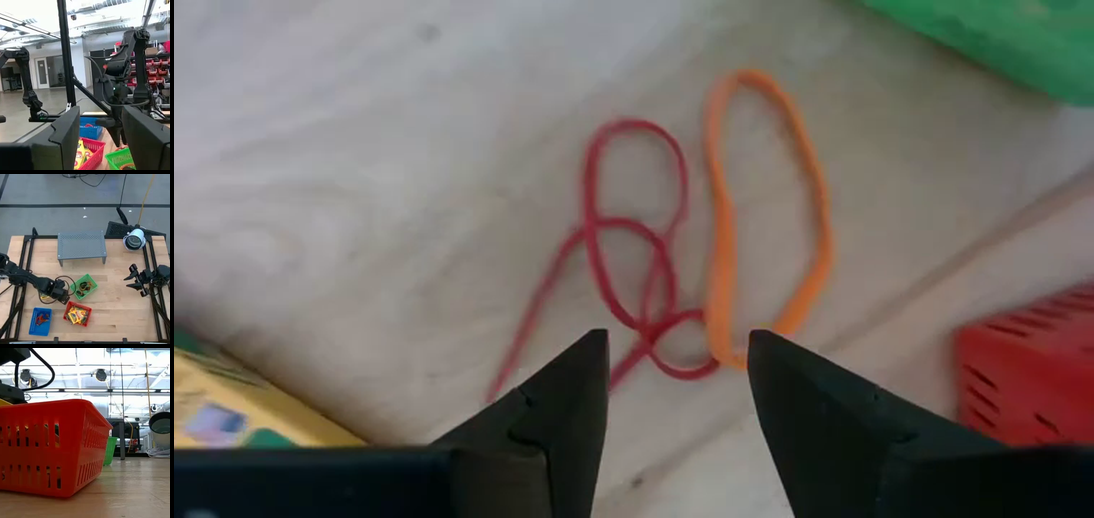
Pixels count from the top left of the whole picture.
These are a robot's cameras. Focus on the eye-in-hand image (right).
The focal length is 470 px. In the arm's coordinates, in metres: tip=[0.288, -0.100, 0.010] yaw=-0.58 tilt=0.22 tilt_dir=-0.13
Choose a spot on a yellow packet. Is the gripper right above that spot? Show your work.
Yellow packet: at (216, 415)
Going straight down, the gripper lands at: (662, 317)
Offset right in the image ≈ -0.105 m
Offset up in the image ≈ -0.013 m
Image right, in the arm's axes = (cos(yaw), sin(yaw)) = (cos(-0.58), sin(-0.58)) = (0.836, -0.548)
Image up, in the arm's axes = (-sin(yaw), cos(yaw)) = (0.548, 0.836)
Move = offset right * image right + offset up * image up = -0.105 * (0.836, -0.548) + (-0.013) * (0.548, 0.836) = (-0.095, 0.047) m
Target = tip + move = (0.288, -0.100) + (-0.095, 0.047) = (0.193, -0.053) m
Distance to move = sqrt((-0.095)^2 + 0.047^2) = 0.106 m
Lined up (within 0.02 m)? 0.106 >= 0.02, so no
